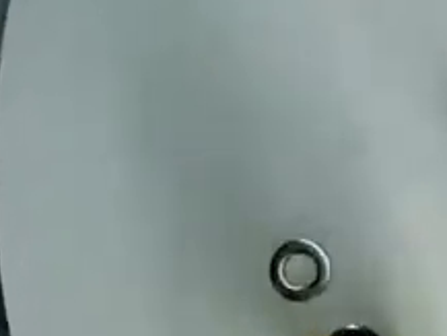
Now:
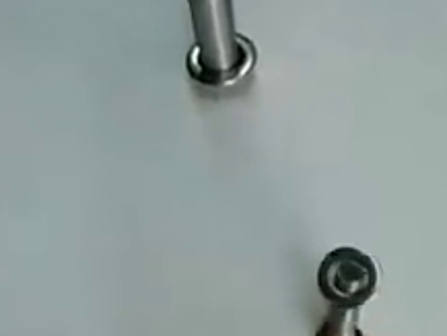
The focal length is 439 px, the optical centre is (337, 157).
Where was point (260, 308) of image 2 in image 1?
[412, 146]
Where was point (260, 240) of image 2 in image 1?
[401, 70]
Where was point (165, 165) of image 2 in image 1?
[275, 8]
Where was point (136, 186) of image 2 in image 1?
[242, 33]
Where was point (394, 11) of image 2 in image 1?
out of view
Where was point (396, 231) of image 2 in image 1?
out of view
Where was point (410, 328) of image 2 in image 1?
out of view
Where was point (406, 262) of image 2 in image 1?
out of view
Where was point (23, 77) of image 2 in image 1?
out of view
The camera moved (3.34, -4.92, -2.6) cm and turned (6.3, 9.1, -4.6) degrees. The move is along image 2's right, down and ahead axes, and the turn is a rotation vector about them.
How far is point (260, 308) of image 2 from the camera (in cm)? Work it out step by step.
In image 1: (412, 146)
Lens distortion: too large to triangulate
Depth ≈ 17.3 cm
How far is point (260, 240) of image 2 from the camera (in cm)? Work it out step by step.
In image 1: (401, 70)
Lens distortion: small
Corrected for the turn = (401, 70) rotated by (-6.3, -9.1, 4.6) degrees = (335, 123)
Disparity in y = 123 - 240 = -117 px
Pixels from centre = 123 - 157 = -34 px
Depth = (focal length * move down - pixels from centre * move ahead) / disparity = (439 * (-4.92) - (-34) * (-2.6)) / (-117) = (-2159.88 - 88.4) / (-117) = -2248.28 / (-117) = 19.2 cm
